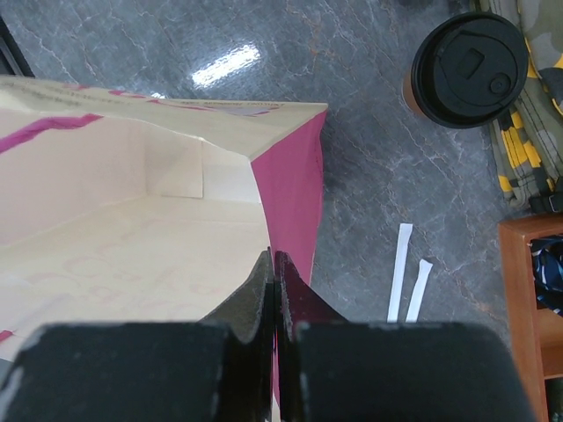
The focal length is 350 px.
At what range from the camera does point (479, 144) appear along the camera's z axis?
0.38 meters

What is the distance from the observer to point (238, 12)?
0.36 m

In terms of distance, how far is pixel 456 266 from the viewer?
408 millimetres

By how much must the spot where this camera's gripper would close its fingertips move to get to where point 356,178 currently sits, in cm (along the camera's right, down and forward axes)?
(8.9, -5.9, 24.3)

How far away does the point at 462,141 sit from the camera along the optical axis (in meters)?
0.38

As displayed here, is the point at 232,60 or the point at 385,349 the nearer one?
the point at 385,349

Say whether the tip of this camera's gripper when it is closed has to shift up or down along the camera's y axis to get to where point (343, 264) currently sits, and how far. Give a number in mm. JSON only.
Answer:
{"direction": "down", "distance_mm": 43}

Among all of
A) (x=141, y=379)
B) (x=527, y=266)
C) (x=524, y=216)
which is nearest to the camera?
(x=141, y=379)

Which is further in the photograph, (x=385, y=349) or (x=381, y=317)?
(x=381, y=317)

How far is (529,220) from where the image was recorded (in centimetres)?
37.7

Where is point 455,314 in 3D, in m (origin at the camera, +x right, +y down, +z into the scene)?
(0.217, 0.127, 0.422)

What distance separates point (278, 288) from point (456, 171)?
0.35 metres

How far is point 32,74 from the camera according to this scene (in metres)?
0.39

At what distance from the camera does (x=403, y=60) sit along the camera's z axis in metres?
0.36

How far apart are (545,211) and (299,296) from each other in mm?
370

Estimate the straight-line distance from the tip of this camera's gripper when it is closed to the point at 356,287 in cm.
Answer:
29.8

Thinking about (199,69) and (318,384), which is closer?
(318,384)

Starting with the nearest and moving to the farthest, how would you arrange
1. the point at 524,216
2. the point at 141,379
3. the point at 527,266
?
the point at 141,379 → the point at 527,266 → the point at 524,216

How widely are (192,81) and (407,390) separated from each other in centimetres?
40.0

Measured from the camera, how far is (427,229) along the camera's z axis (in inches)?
15.75

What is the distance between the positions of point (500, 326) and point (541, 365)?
55 mm

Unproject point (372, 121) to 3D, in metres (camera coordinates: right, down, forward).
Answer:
(0.102, -0.099, 0.377)

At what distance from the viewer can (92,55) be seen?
0.38 meters

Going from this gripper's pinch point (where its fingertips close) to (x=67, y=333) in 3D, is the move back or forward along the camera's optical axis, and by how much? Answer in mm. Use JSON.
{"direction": "back", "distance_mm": 115}

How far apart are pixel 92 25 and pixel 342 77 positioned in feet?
0.92

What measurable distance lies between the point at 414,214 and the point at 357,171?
8.4cm

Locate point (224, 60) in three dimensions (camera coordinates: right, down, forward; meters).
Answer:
(-0.060, -0.165, 0.373)
